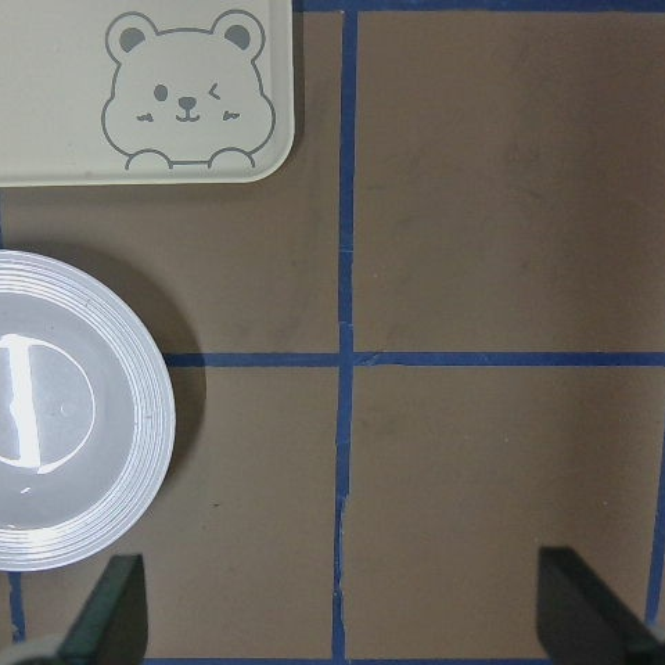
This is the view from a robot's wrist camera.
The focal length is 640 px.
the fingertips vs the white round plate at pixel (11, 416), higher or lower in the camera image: lower
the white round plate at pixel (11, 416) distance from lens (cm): 45.9
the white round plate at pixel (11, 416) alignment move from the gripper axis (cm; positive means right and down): (-21.1, 3.5)
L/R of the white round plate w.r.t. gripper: left
